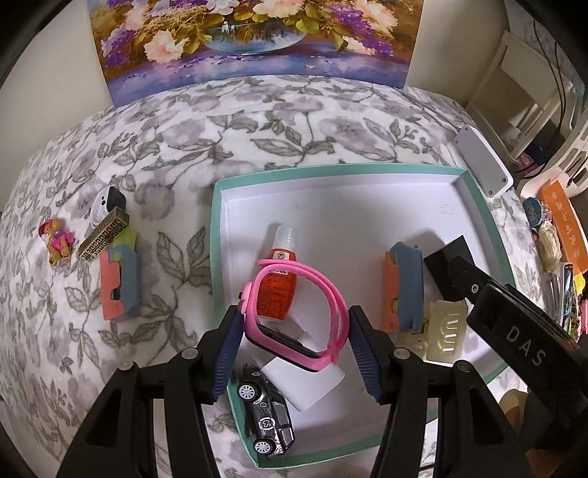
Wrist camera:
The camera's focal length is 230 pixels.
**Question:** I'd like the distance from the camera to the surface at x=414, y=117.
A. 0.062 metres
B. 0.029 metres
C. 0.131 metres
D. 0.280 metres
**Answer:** D

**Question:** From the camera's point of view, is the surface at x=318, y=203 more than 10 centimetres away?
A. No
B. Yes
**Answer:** B

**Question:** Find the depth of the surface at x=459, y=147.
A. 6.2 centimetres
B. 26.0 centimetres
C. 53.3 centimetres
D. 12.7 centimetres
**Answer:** B

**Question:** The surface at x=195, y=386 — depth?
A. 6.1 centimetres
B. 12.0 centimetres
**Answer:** A

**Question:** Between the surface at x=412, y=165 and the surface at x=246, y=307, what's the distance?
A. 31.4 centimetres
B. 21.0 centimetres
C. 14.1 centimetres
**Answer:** B

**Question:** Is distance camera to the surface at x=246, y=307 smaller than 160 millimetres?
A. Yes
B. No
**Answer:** A

